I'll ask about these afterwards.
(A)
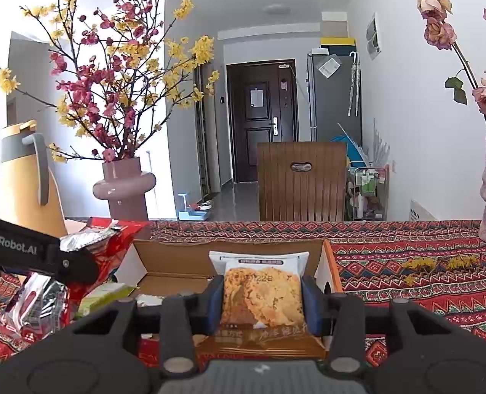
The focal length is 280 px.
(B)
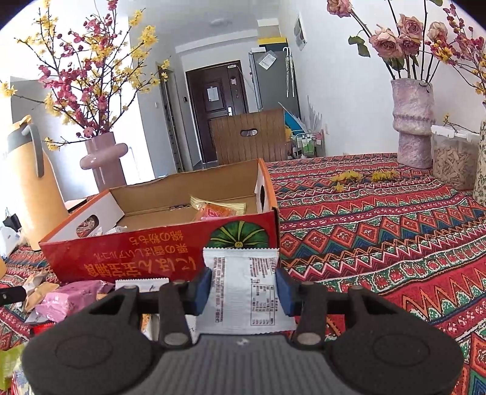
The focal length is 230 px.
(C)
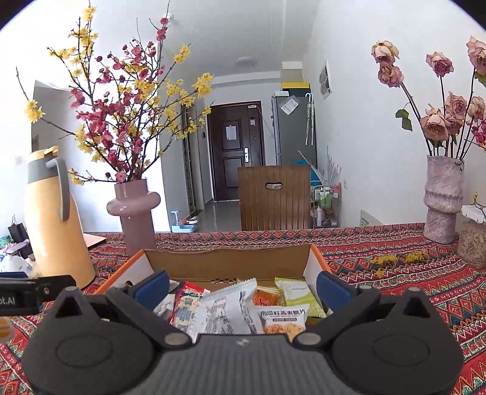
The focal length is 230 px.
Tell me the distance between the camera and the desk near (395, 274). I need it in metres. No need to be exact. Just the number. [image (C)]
0.4

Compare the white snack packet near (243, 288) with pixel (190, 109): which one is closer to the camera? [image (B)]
white snack packet near (243, 288)

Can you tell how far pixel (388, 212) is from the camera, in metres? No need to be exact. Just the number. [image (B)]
0.3

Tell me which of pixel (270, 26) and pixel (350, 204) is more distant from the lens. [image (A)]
pixel (270, 26)

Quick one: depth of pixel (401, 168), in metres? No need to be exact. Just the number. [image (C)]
0.9

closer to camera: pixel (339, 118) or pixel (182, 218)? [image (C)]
pixel (339, 118)

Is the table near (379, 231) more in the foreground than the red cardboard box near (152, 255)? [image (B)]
no

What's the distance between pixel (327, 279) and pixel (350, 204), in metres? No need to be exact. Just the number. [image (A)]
1.8

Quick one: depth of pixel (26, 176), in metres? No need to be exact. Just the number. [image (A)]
0.4

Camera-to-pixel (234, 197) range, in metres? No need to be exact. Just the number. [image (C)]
5.0

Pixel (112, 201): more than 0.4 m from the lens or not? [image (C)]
yes

